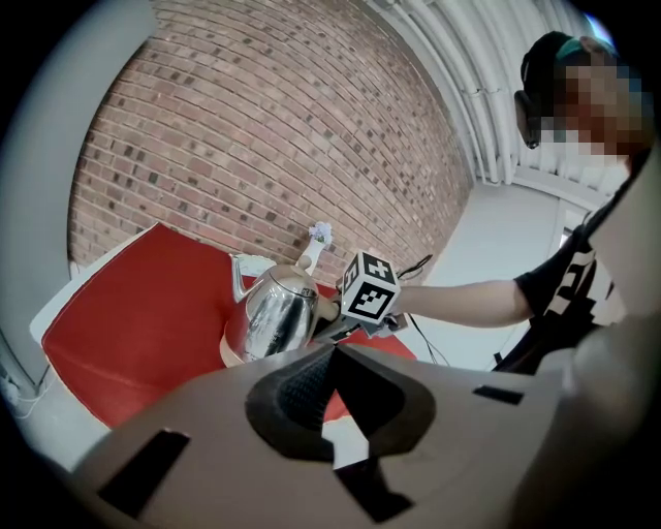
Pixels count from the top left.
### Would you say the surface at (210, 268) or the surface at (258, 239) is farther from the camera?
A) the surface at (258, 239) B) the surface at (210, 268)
A)

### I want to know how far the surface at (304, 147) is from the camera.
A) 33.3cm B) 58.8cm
B)

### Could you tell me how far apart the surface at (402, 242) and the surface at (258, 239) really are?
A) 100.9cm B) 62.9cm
A)

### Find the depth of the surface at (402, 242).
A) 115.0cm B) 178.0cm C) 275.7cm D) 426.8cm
A)

